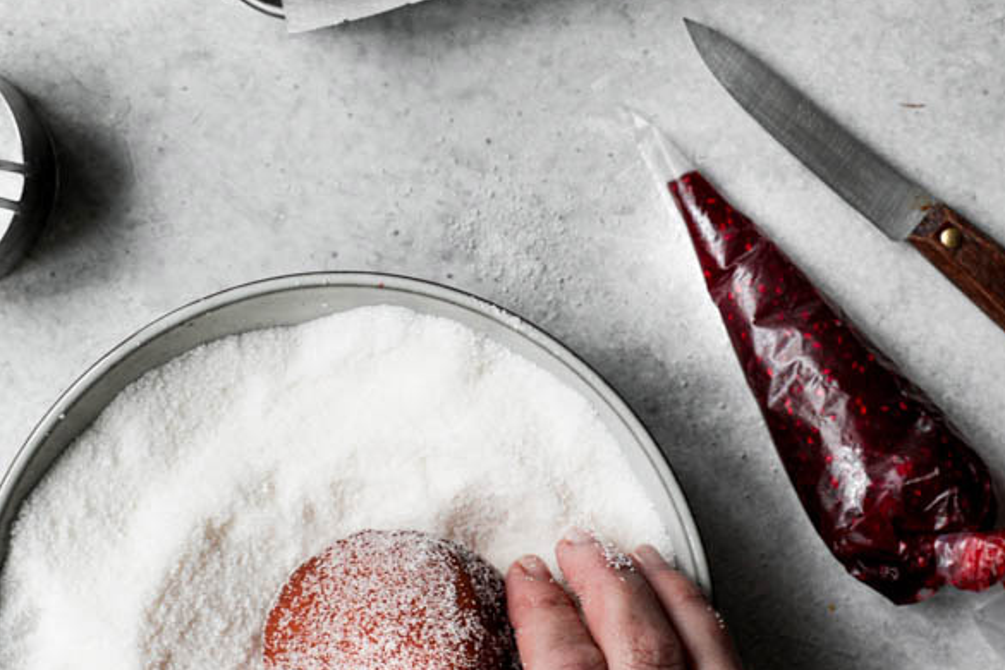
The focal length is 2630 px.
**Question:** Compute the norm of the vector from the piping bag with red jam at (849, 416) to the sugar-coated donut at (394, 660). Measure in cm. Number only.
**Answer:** 17.5

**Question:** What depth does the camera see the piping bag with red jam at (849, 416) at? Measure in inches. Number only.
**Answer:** 32.2

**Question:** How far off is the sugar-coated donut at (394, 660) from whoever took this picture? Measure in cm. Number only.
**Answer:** 72.7

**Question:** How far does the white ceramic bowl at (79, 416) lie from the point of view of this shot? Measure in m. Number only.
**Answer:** 0.780

